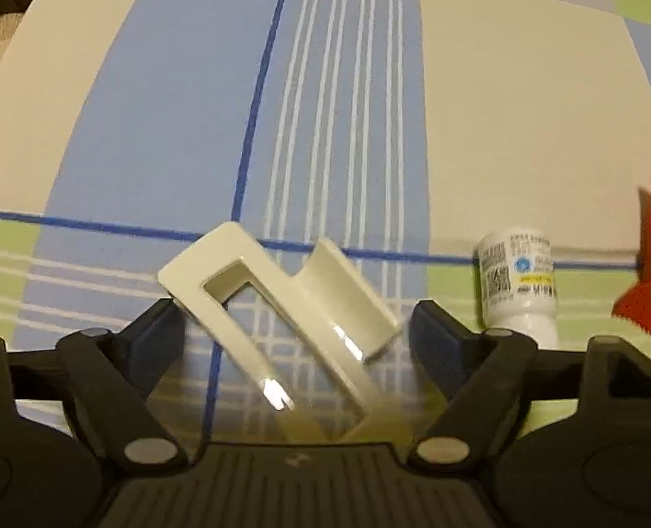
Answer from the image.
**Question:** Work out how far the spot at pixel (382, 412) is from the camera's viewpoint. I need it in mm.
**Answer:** 157 mm.

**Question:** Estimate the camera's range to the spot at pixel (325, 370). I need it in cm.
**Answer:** 16.0 cm.

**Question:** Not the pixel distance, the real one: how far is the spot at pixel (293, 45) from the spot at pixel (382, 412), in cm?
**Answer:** 15.7 cm.

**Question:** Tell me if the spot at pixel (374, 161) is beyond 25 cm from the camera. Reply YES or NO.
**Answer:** NO.

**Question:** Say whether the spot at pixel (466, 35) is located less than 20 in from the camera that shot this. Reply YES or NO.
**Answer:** YES.

